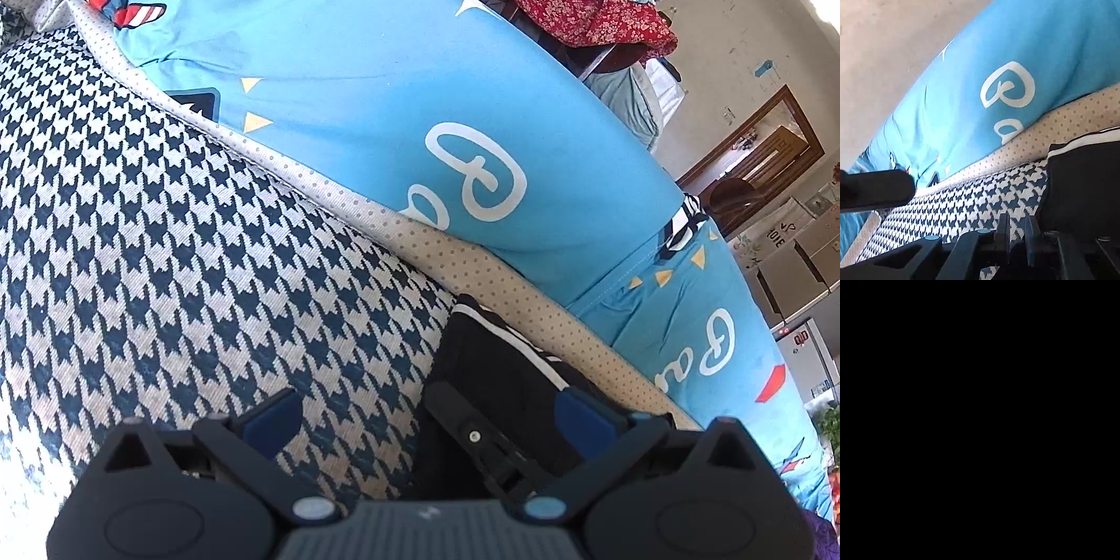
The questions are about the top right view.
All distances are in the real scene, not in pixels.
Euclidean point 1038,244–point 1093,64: 172 mm
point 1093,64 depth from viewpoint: 191 mm
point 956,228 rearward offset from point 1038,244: 186 mm
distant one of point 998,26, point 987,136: point 987,136
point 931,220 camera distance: 343 mm
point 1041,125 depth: 242 mm
